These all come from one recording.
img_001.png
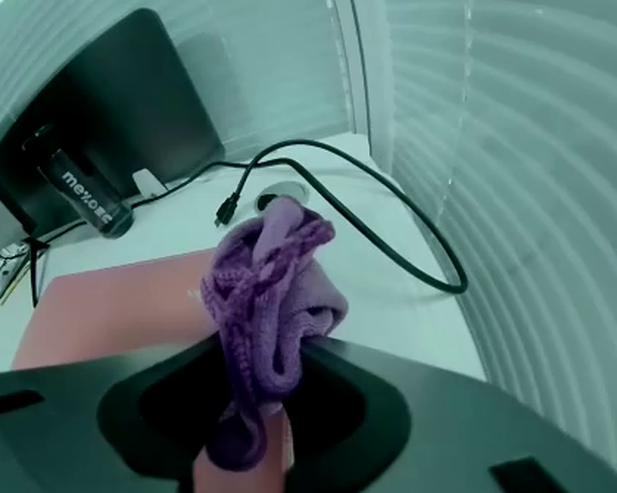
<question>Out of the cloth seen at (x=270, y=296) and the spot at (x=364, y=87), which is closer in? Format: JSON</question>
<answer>{"value": "cloth seen at (x=270, y=296)"}</answer>
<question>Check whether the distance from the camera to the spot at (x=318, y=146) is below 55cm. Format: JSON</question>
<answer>{"value": true}</answer>
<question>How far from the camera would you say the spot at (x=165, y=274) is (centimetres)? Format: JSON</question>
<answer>{"value_cm": 21.4}</answer>
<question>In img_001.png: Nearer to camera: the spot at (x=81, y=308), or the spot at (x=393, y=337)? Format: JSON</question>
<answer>{"value": "spot at (x=393, y=337)"}</answer>
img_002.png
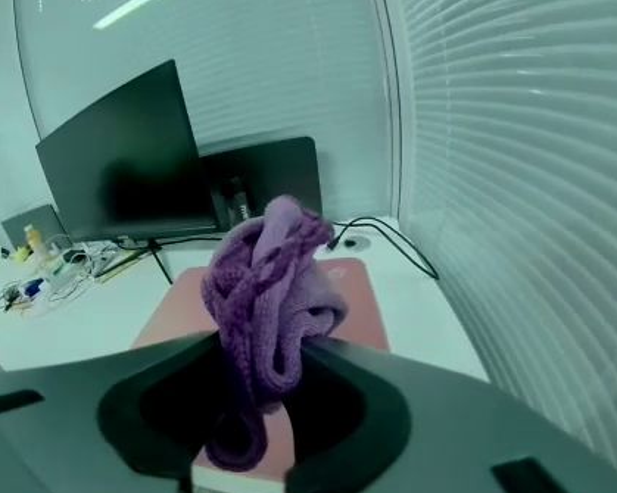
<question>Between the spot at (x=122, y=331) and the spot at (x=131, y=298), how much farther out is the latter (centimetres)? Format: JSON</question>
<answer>{"value_cm": 8.7}</answer>
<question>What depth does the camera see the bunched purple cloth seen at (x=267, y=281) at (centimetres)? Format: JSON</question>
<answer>{"value_cm": 8.8}</answer>
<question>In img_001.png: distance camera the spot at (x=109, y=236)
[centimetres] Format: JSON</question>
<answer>{"value_cm": 26.9}</answer>
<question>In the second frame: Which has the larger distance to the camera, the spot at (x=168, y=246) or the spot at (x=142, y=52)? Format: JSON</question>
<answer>{"value": "spot at (x=168, y=246)"}</answer>
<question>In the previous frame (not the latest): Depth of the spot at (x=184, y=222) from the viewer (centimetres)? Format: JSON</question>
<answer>{"value_cm": 26.5}</answer>
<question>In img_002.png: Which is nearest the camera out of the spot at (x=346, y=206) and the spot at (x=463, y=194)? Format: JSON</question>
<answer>{"value": "spot at (x=463, y=194)"}</answer>
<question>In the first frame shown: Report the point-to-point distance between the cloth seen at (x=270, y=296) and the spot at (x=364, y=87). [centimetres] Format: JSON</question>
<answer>{"value_cm": 33.0}</answer>
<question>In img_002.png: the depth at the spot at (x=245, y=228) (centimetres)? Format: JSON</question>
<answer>{"value_cm": 9.9}</answer>
